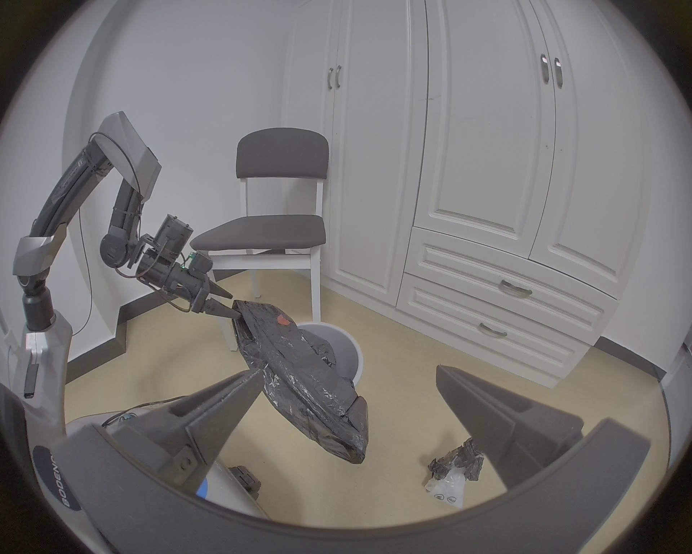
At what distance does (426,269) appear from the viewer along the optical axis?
66.1 cm

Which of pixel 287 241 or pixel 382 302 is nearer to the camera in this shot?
pixel 287 241

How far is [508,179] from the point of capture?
1.287 ft

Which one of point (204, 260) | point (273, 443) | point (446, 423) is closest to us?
point (204, 260)

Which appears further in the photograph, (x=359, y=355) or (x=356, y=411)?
(x=359, y=355)

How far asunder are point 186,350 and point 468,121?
4.215 ft

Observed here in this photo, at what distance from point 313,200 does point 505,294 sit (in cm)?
90.3

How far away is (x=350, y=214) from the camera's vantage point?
0.786 metres

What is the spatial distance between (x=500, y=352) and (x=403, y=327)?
41.9cm

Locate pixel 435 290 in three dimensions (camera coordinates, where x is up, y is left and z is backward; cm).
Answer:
(-4.7, -33.7, -66.6)

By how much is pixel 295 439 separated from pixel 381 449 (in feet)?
0.752

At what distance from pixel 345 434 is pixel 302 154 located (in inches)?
33.89

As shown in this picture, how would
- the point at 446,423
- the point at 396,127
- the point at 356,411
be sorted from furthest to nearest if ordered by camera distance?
the point at 396,127 → the point at 446,423 → the point at 356,411

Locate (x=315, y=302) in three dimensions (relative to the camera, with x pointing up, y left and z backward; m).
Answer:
(-0.077, 0.093, -0.574)

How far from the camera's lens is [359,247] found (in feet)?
2.695

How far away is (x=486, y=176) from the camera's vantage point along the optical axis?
43.0 centimetres

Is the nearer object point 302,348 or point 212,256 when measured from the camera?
point 302,348

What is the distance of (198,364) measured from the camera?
1.803 ft

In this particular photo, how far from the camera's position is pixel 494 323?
55.3 cm

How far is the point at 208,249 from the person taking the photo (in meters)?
0.422

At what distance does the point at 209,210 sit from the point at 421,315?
1.214m

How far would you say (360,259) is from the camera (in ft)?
2.759

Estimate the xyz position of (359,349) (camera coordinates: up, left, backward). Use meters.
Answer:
(-0.163, -0.030, -0.408)
